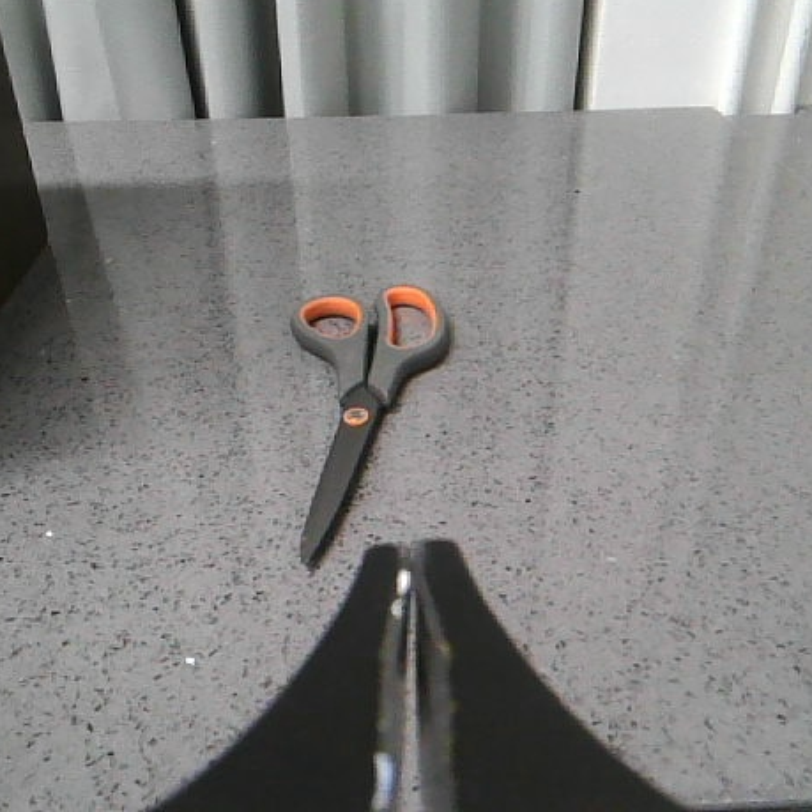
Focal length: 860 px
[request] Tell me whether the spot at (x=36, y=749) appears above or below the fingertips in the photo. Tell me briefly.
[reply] The spot at (x=36, y=749) appears below the fingertips in the photo.
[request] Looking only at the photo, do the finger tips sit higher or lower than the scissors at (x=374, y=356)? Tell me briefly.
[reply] In the photo, the finger tips appear lower than the scissors at (x=374, y=356).
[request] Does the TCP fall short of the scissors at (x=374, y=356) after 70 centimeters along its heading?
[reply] no
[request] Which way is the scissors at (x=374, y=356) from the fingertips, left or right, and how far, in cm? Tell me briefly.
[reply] Roughly 1.5 centimeters left.
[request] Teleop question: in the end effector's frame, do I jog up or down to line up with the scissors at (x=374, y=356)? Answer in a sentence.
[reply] Go down.
